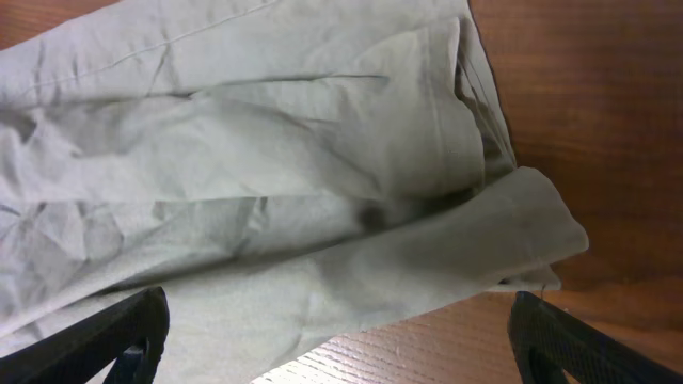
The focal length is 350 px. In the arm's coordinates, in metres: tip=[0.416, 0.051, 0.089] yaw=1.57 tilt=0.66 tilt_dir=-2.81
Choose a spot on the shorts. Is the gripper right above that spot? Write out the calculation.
Shorts: at (267, 160)
Spot straight below the gripper: (379, 290)
Offset right in the picture ≈ -0.068 m
Offset up in the picture ≈ 0.074 m
Picture right, in the arm's axes = (cos(yaw), sin(yaw)) = (cos(1.57), sin(1.57)) = (0.001, 1.000)
Picture up, in the arm's axes = (-sin(yaw), cos(yaw)) = (-1.000, 0.001)
Move = offset right × picture right + offset up × picture up = -0.068 × (0.001, 1.000) + 0.074 × (-1.000, 0.001) = (-0.074, -0.068) m
Goal = tip + move = (0.416, 0.051) + (-0.074, -0.068) = (0.342, -0.017) m
Length of the move = √((-0.074)² + (-0.068)²) = 0.100 m
Lined up (within 0.02 m)? 0.100 ≥ 0.02, so no
